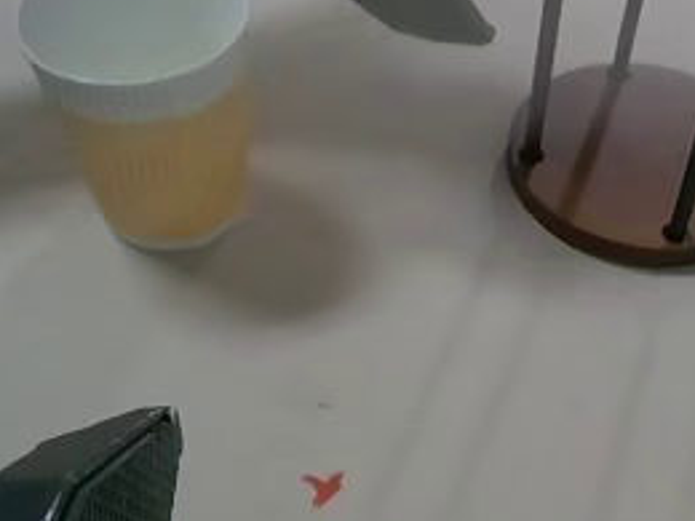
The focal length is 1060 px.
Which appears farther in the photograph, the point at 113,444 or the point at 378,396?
the point at 378,396

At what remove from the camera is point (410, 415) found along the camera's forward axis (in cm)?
33.3

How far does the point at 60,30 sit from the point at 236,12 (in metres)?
0.057

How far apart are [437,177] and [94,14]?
0.440 feet

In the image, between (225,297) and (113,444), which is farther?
(225,297)

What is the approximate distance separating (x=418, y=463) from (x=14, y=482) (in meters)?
0.252

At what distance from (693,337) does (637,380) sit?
1.11 inches

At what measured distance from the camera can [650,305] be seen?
361 millimetres

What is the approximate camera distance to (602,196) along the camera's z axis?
386 millimetres

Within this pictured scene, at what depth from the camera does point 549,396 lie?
33.7cm

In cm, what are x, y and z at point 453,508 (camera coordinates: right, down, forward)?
(3.2, 7.5, 31.1)

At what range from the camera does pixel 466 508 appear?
12.23 inches

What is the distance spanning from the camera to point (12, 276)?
14.79 inches

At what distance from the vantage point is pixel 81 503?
75 millimetres

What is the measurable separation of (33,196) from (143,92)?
10.2 centimetres

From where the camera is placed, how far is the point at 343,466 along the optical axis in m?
0.321

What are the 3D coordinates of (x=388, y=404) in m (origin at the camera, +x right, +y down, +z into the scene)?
(0.014, 0.047, 0.336)

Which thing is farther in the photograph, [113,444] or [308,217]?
[308,217]

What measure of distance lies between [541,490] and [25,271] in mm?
194

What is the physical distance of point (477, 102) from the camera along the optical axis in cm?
42.8

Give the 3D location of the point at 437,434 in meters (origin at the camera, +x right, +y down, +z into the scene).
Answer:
(0.029, 0.055, 0.328)
